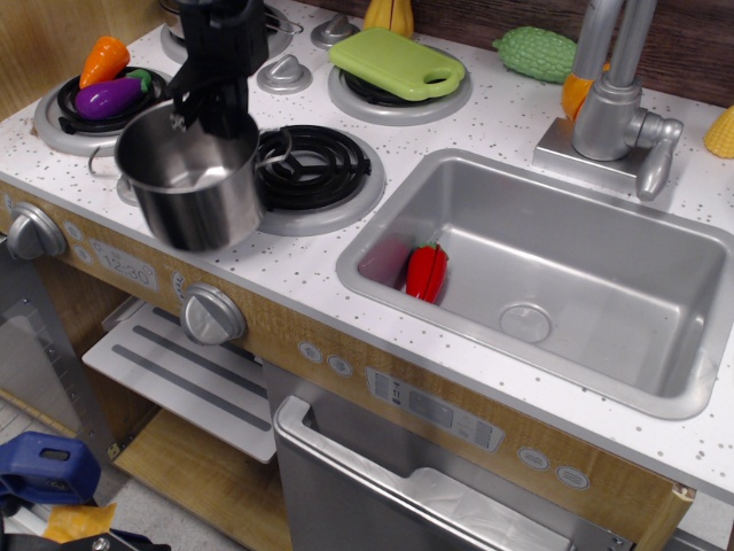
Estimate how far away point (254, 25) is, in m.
0.432
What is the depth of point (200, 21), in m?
0.431
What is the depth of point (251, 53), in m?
0.439
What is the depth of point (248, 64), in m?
0.442
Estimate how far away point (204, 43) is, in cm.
44.2
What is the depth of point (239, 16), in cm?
41.7
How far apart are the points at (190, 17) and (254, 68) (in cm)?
4.8
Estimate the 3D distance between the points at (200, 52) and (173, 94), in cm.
3.8
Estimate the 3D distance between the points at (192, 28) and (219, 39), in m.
0.019
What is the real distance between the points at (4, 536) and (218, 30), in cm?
30.4
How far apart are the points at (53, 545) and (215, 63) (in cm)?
30.5
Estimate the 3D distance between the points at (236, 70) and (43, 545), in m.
0.299
